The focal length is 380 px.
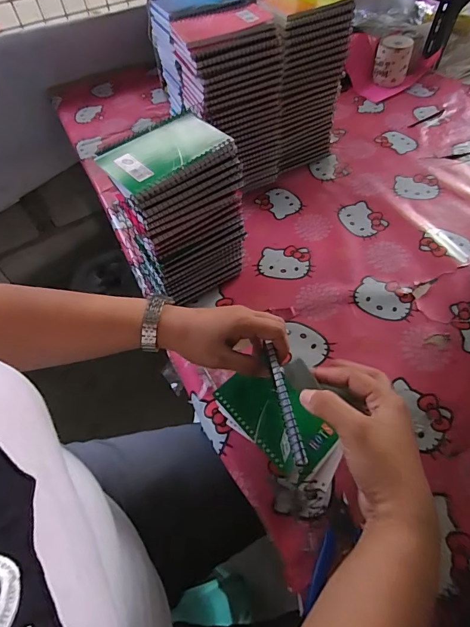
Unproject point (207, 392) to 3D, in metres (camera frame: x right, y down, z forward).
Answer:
(-0.034, 0.095, 0.502)

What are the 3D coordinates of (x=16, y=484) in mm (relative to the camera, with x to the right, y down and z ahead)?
(-115, 87, 216)

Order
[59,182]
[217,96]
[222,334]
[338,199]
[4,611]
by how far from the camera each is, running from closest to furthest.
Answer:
[4,611] → [222,334] → [217,96] → [338,199] → [59,182]

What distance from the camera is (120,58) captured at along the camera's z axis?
0.923 meters

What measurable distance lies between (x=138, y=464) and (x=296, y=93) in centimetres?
59.7

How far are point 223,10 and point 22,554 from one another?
2.098 ft

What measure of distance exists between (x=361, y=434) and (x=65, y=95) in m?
1.044

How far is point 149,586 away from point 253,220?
1.674ft

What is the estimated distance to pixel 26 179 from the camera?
101.7 cm

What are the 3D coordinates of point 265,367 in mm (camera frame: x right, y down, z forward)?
(31, 50, 391)

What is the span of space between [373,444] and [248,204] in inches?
19.58

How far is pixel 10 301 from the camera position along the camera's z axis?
1.204 ft

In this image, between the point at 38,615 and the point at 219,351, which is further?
the point at 219,351

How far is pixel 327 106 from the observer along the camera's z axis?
635 millimetres

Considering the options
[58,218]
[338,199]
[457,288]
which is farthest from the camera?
[58,218]

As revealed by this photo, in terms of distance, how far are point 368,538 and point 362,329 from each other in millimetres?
294

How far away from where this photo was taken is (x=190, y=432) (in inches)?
20.81

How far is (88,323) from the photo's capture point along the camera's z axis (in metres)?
0.376

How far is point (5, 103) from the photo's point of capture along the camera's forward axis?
0.885 m

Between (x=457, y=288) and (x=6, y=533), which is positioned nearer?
(x=6, y=533)

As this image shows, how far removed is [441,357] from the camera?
1.649 feet

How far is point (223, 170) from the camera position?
41.1cm

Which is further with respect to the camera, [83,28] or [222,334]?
[83,28]
